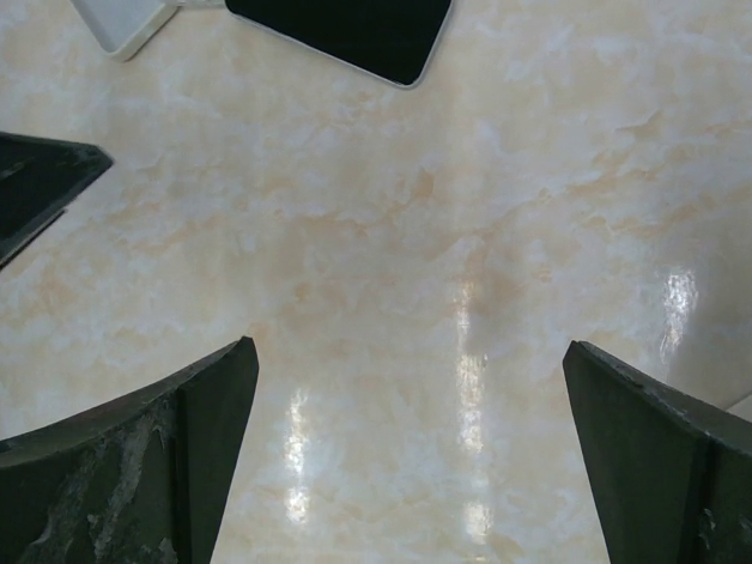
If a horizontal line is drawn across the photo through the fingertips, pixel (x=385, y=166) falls above it.
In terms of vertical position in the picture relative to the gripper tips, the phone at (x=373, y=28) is further up.
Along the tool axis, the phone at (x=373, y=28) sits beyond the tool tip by 10.7 inches.
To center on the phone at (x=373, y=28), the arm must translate left.
